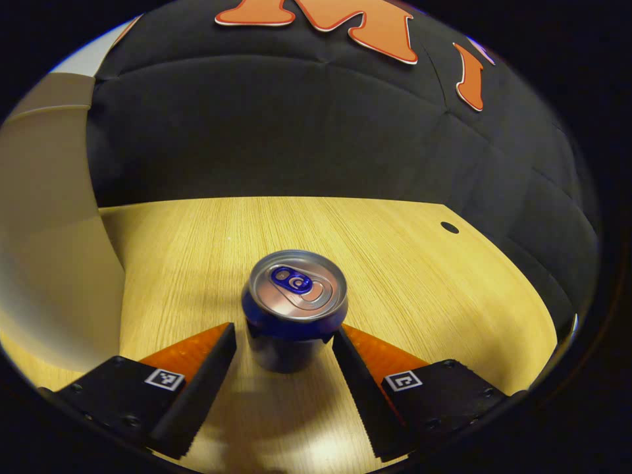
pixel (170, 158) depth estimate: 11.6 inches
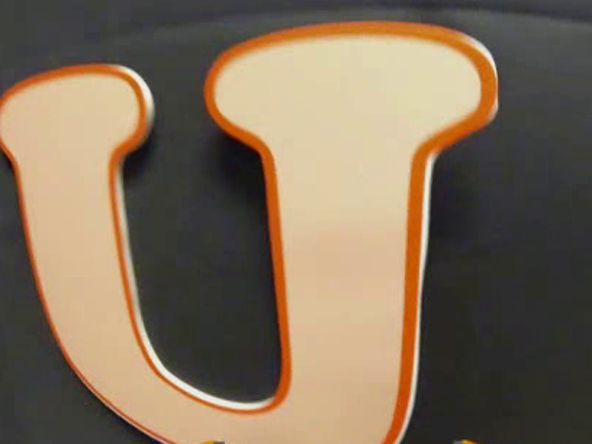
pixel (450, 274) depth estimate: 8.7 inches
